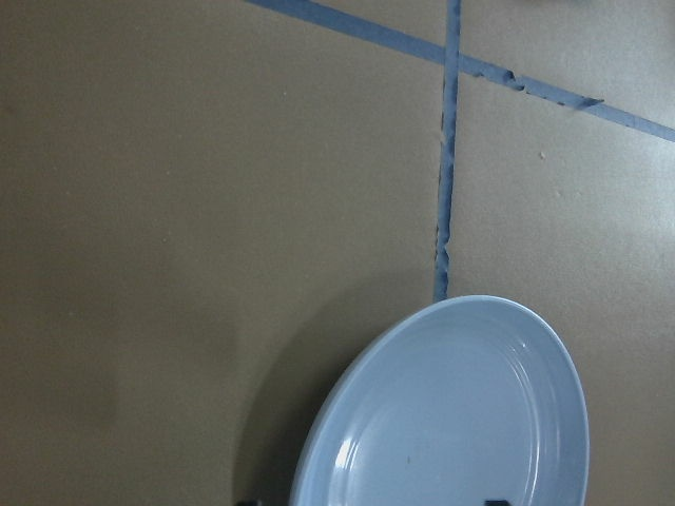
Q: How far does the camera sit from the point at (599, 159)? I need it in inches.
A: roughly 13.3 in
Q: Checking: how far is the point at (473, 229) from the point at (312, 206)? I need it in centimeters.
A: roughly 10.3 cm
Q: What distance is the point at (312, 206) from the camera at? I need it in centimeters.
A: roughly 22.6 cm
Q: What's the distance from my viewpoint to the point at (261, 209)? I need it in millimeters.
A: roughly 213 mm
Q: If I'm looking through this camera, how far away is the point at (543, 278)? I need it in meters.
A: roughly 0.310 m
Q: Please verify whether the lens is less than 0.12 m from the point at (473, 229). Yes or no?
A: no
